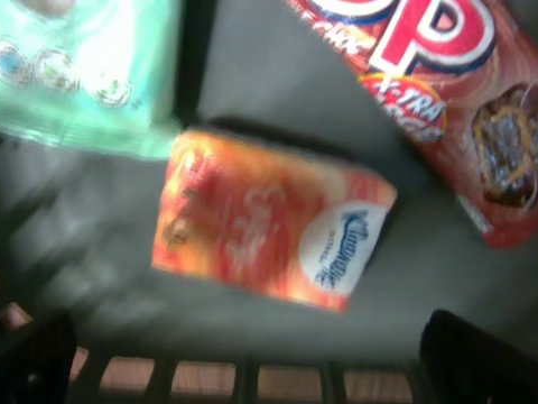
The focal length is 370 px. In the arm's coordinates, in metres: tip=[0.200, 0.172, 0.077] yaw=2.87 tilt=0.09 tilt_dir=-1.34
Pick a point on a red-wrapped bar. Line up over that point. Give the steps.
Red-wrapped bar: at (443, 57)
Spot straight below the gripper: (246, 267)
Gap right in the image ≈ 0.055 m
Gap up in the image ≈ 0.068 m
Image right, in the arm's axes = (cos(yaw), sin(yaw)) = (cos(2.87), sin(2.87)) = (-0.963, 0.268)
Image up, in the arm's axes = (-sin(yaw), cos(yaw)) = (-0.268, -0.963)
Move = gap right × image right + gap up × image up = 0.055 × (-0.963, 0.268) + 0.068 × (-0.268, -0.963) = (-0.071, -0.051) m
New position = tip + move = (0.200, 0.172) + (-0.071, -0.051) = (0.129, 0.121) m
Length of the move = √((-0.071)² + (-0.051)²) = 0.087 m
Lined up before moving (within 0.02 m)? 0.087 ≥ 0.02, so no
